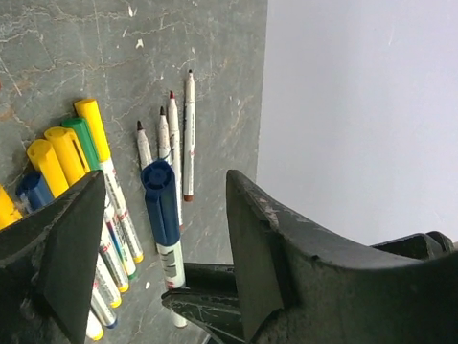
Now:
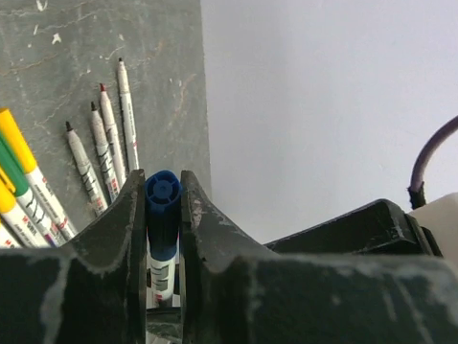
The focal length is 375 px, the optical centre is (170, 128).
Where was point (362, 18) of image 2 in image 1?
[435, 59]
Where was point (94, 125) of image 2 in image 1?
[160, 128]
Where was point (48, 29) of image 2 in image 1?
[134, 34]
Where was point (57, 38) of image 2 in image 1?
[141, 43]
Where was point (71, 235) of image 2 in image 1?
[128, 227]
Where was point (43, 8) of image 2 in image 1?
[133, 14]
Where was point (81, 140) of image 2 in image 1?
[148, 140]
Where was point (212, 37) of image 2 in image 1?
[273, 62]
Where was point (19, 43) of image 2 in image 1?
[110, 43]
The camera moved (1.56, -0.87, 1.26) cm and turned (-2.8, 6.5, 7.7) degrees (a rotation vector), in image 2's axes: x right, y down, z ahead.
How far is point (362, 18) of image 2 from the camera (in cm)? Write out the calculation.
Same point in image 1: (435, 59)
Lens distortion: small
With the camera's turn undone = (435, 59) rotated by (2.8, -6.5, -7.7) degrees = (367, 15)
Shift in x = 367 - 362 = 5 px, too small to triangulate
Depth by eye: about 66.7 cm
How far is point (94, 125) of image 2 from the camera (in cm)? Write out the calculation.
Same point in image 1: (160, 128)
Lens distortion: small
With the camera's turn undone = (160, 128) rotated by (2.8, -6.5, -7.7) degrees = (116, 114)
Shift in x = 116 - 94 = 22 px
Pixels from centre = 116 - 170 = -54 px
Depth = (focal length * move right - pixels from centre * move ahead) / shift = (375 * 1.56 - (-54) * 1.26) / 22 = (585 - (-68.04)) / 22 = 653.04 / 22 = 29.7 cm
